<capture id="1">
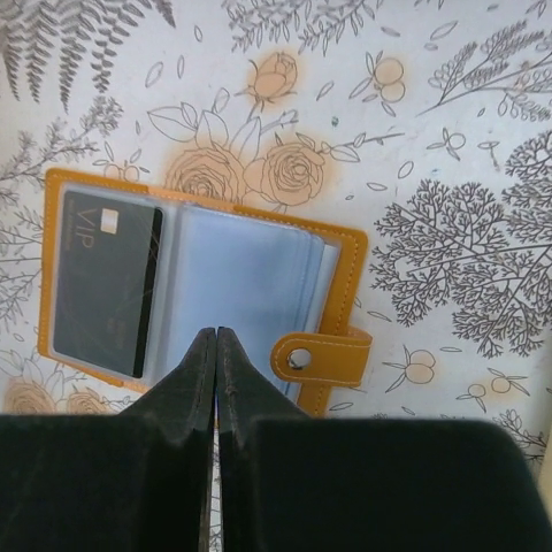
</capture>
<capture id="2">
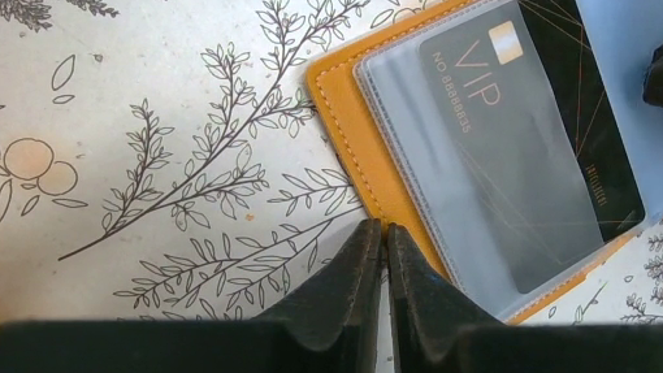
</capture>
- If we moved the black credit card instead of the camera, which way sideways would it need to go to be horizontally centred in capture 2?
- left
